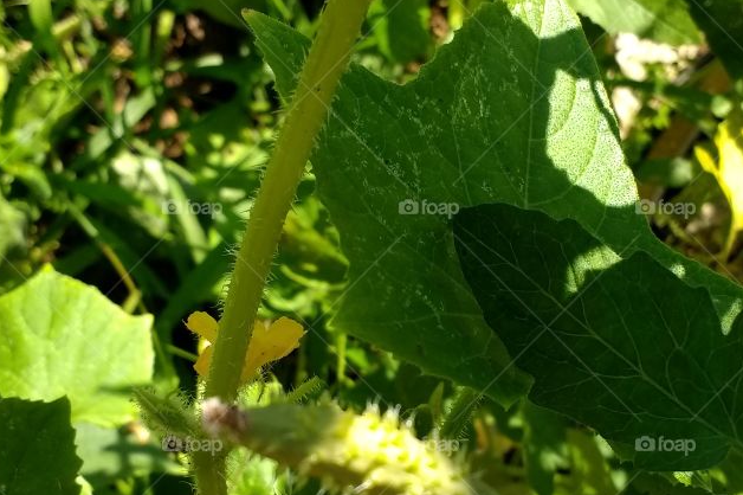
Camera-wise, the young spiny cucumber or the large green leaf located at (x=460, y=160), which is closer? The young spiny cucumber.
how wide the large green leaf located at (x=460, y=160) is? Roughly 0.068 meters.
